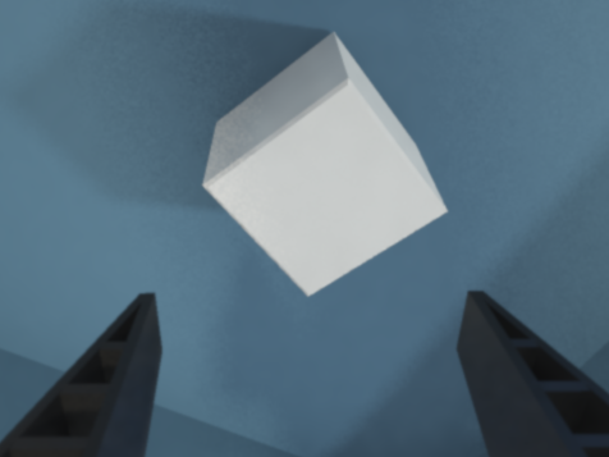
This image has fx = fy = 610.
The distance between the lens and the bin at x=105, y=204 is 22.3 centimetres.
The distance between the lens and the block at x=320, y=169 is 16.6 centimetres.
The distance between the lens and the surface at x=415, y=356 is 26.8 centimetres.
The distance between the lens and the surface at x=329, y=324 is 25.7 centimetres.
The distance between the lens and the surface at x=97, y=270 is 23.9 centimetres.
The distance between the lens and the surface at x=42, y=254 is 23.4 centimetres.
